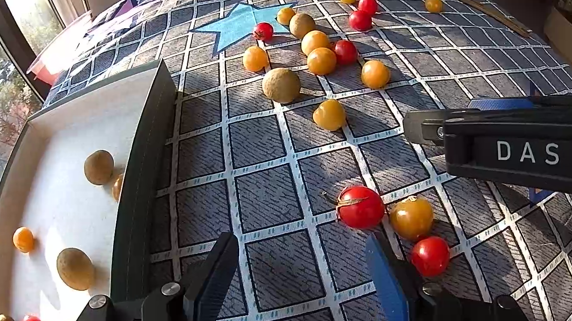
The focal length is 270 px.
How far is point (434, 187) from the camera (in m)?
0.143
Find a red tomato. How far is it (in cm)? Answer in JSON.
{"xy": [429, 255], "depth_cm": 11.0}
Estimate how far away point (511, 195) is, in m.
0.132
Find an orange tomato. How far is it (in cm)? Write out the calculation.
Location: (321, 60)
Opposite edges: (307, 61), (336, 61)
Size in pixels = 336 - 307 = 29 px
True size ≈ 2.2 cm
Depth = focal length × true size / size in pixels = 270 × 2.2 / 29 = 20.5 cm
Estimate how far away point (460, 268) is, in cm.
11.6
